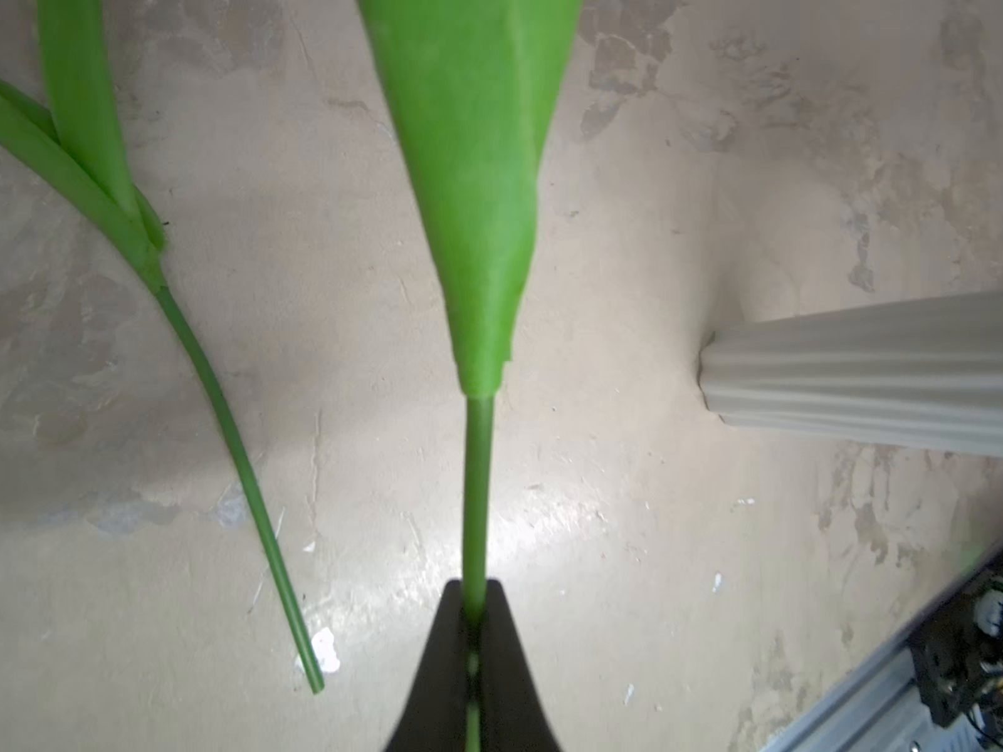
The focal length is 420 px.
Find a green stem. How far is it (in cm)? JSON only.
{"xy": [480, 408], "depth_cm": 7.0}
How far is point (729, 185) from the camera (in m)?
0.268
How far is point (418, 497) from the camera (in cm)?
19.1
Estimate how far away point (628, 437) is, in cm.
23.4
